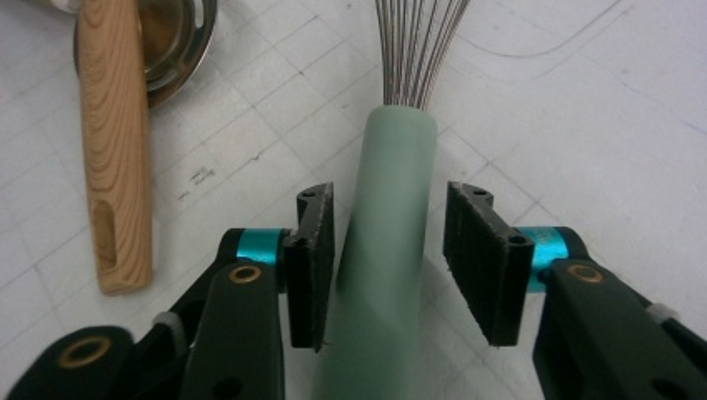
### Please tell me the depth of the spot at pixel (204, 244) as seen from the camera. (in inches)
4.8

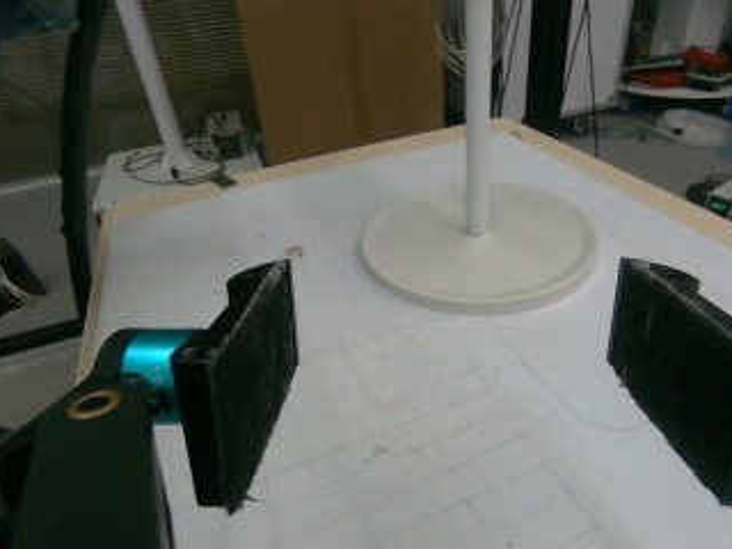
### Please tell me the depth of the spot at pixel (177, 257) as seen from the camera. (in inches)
19.1

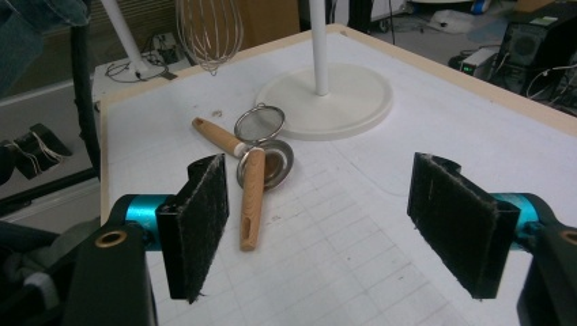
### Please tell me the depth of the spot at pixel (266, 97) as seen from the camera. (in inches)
18.4

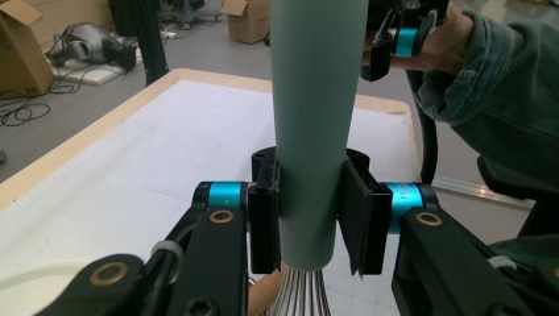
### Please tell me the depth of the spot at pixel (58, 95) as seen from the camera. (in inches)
73.2

